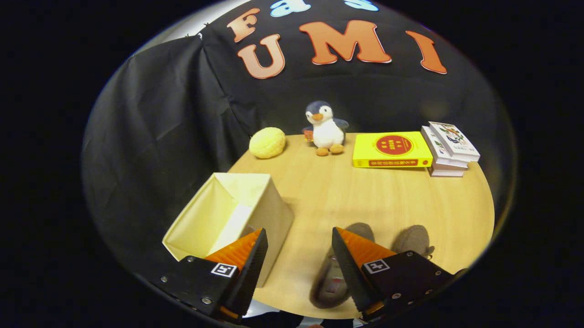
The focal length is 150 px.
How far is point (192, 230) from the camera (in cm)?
28.6
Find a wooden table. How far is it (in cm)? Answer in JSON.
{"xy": [365, 196], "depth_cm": 36.6}
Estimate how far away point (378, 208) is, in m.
0.323
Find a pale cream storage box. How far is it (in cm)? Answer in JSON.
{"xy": [214, 214], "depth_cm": 36.4}
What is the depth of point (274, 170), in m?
0.568
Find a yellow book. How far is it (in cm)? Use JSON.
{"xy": [391, 150], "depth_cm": 40.2}
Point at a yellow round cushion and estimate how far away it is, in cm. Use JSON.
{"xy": [267, 142], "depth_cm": 59.6}
